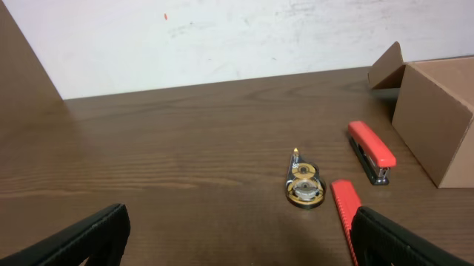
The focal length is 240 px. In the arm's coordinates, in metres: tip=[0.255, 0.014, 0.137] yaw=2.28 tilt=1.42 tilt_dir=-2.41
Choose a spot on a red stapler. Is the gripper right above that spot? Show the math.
Red stapler: at (378, 159)
Where the gripper would land: below the image
Error right in the image ≈ 0.141 m
Error up in the image ≈ 0.143 m
Image right, in the arm's axes = (cos(yaw), sin(yaw)) = (cos(2.28), sin(2.28)) = (-0.651, 0.759)
Image up, in the arm's axes = (-sin(yaw), cos(yaw)) = (-0.759, -0.651)
Move = error right × image right + error up × image up = 0.141 × (-0.651, 0.759) + 0.143 × (-0.759, -0.651) = (-0.200, 0.014) m
Goal = tip + move = (0.255, 0.014) + (-0.200, 0.014) = (0.055, 0.028) m
Length of the move = √((-0.200)² + 0.014²) = 0.200 m
Lined up (within 0.02 m)? 0.200 ≥ 0.02, so no
